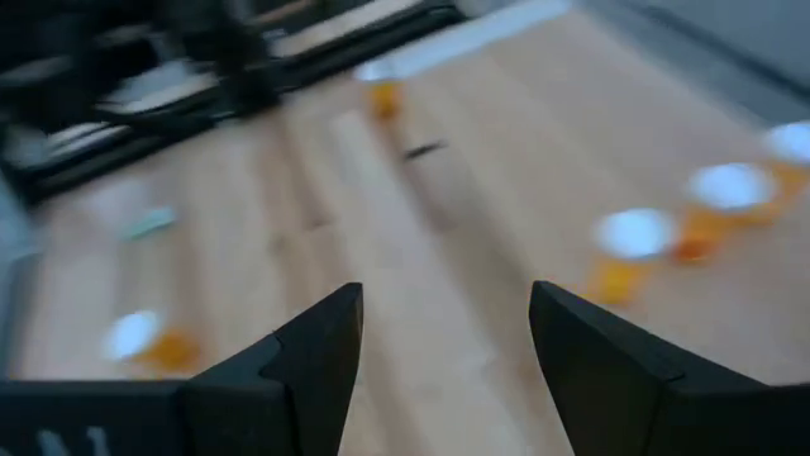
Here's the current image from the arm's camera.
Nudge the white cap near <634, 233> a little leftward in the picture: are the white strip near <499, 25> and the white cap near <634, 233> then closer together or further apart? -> closer together
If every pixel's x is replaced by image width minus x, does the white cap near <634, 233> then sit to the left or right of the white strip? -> left
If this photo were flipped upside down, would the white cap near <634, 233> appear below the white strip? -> no
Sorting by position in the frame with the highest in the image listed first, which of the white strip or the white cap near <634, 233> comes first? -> the white strip
